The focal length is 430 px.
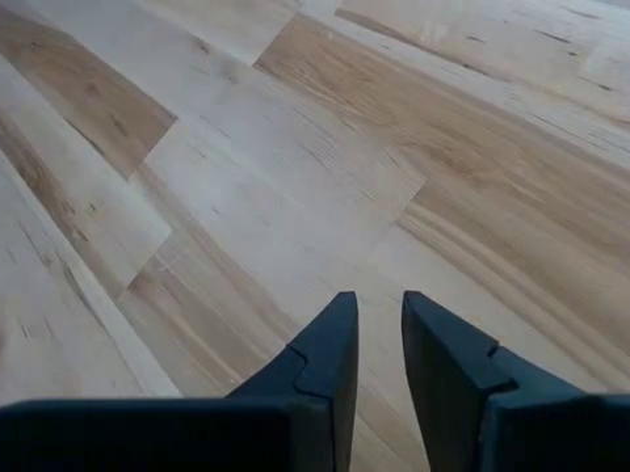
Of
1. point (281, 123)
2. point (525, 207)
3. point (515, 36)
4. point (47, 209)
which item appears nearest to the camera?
point (525, 207)

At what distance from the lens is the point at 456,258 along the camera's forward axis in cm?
14.8

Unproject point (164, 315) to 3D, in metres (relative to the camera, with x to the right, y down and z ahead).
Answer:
(-0.065, 0.035, 0.192)

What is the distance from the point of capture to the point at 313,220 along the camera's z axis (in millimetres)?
177

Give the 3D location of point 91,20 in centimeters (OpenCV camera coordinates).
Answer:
(-15.6, -15.1, 30.7)

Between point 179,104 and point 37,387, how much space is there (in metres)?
0.16

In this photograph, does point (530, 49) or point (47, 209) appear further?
point (47, 209)

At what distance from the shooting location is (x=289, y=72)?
21.2 cm

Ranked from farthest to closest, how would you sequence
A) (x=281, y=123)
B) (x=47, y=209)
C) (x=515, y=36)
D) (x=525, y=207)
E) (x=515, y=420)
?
(x=47, y=209), (x=281, y=123), (x=515, y=36), (x=525, y=207), (x=515, y=420)

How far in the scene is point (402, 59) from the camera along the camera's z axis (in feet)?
0.61

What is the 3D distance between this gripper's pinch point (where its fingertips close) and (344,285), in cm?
5.4

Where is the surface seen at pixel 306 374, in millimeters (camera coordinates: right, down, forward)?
(-1, 21, 65)

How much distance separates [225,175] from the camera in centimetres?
20.5

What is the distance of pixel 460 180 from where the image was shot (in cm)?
15.7

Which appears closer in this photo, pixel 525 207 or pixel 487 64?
pixel 525 207

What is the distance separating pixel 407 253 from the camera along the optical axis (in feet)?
0.51

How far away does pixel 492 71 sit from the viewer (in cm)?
16.6

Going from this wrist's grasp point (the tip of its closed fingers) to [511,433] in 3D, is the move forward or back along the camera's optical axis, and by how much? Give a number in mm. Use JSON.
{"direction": "back", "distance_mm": 58}

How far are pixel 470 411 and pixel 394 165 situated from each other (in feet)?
0.40

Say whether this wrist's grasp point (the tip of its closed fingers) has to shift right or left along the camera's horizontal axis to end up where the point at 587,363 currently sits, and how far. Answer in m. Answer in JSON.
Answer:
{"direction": "right", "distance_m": 0.063}

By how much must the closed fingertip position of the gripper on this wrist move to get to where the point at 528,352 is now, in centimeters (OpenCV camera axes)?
(4.9, 1.8, 2.1)

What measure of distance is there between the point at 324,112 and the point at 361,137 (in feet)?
0.08

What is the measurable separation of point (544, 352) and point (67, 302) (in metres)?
0.21

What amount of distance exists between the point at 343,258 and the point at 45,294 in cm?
16.3

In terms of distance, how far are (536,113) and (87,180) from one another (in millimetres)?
229

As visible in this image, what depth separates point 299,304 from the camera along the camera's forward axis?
167 mm

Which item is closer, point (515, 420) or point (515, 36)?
point (515, 420)
